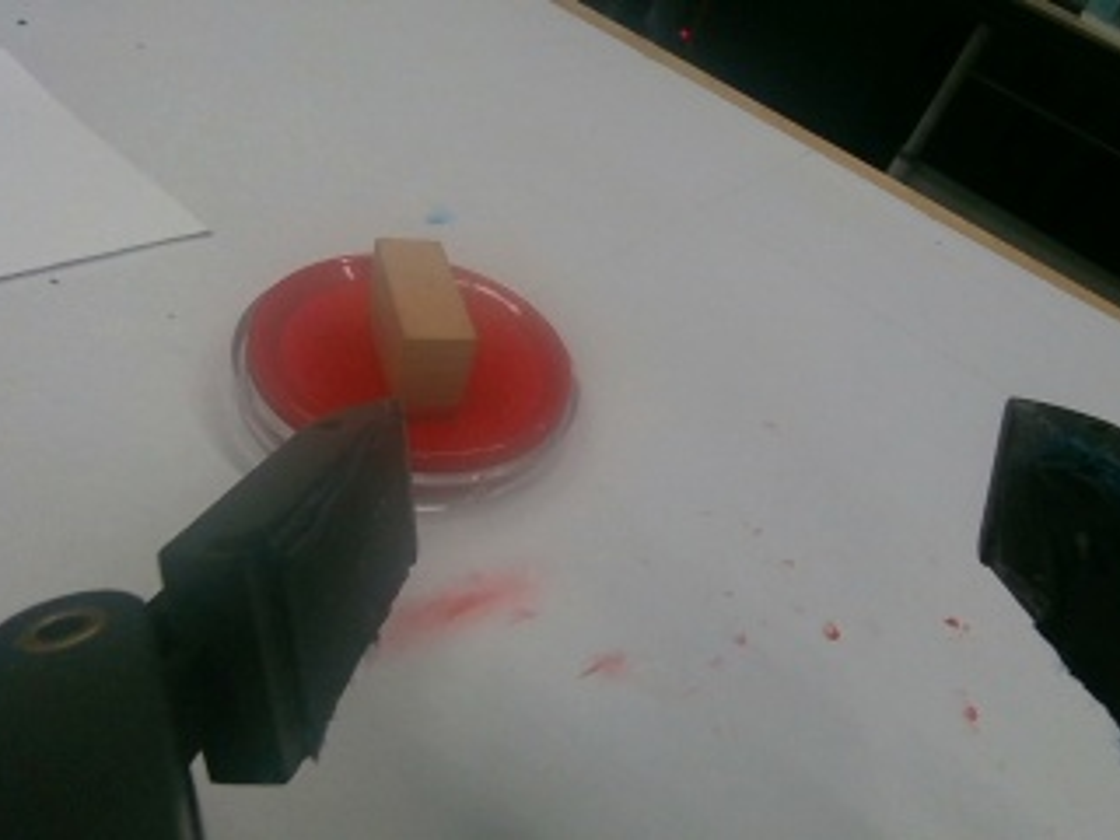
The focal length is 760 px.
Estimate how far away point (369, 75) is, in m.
0.318
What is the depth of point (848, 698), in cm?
16.9
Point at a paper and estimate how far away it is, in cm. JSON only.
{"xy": [26, 201], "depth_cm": 19.5}
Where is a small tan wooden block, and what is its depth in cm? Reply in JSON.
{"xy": [421, 320], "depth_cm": 15.5}
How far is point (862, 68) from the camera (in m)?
1.591
